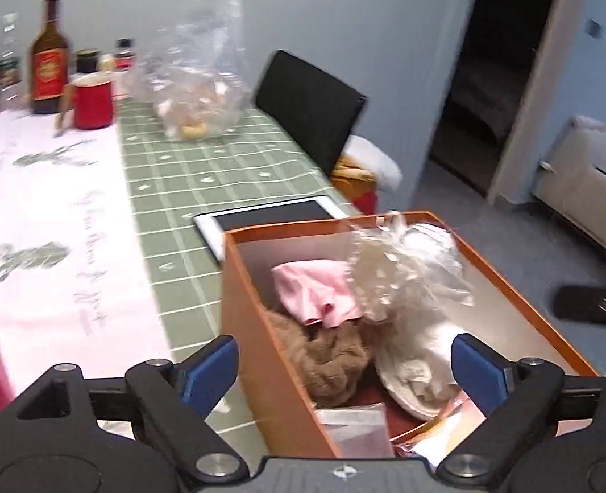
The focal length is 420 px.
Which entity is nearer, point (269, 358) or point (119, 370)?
point (269, 358)

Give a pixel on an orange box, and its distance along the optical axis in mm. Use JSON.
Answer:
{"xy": [252, 316], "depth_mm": 285}

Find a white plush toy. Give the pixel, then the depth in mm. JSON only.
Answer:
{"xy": [422, 361], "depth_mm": 319}

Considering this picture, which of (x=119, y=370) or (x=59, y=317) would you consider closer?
(x=119, y=370)

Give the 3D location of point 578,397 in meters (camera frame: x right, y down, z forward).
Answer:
(0.063, 0.036, 0.078)

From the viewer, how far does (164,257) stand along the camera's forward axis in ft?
1.540

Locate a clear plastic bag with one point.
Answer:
(200, 77)

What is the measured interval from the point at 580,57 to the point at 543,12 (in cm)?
41.7

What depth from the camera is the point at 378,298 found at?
0.291 meters

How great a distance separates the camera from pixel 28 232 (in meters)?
0.459

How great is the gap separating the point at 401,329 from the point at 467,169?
270.3 centimetres

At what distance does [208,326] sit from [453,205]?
2.181 m

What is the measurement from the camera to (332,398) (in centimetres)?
29.1

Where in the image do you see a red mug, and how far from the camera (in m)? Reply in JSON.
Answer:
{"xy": [94, 102], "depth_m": 0.696}

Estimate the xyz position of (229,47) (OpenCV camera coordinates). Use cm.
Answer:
(-17.5, -45.1, 88.5)

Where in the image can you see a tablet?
[274,219]

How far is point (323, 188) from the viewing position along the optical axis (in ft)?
2.165

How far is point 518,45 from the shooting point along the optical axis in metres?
2.527

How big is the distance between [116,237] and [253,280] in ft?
0.721

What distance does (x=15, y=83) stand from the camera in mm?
747

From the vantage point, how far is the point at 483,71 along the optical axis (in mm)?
3207

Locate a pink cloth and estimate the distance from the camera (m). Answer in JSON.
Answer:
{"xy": [314, 287], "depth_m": 0.344}

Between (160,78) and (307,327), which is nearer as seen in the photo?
(307,327)
